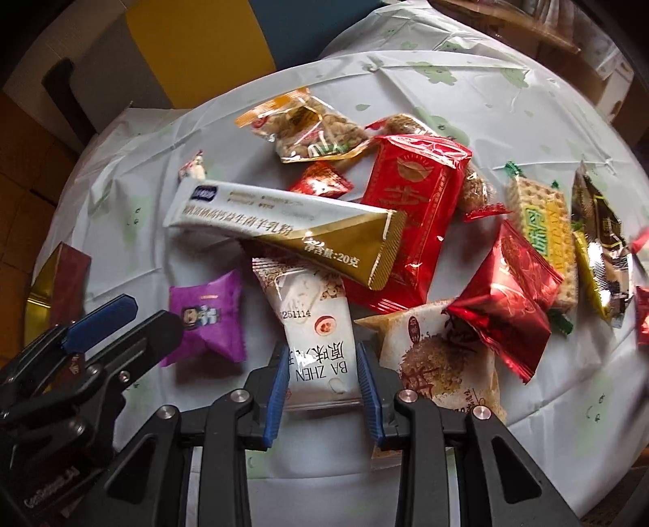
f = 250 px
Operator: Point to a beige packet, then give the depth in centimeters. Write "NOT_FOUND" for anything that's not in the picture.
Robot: (442, 345), 9.7 centimetres
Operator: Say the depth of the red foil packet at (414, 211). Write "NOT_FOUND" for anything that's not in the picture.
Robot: The depth is 12.1 centimetres.
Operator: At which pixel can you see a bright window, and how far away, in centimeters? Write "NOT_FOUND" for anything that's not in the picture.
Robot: NOT_FOUND
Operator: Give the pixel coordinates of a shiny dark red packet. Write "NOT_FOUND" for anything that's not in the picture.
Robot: (507, 308)
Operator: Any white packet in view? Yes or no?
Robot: yes
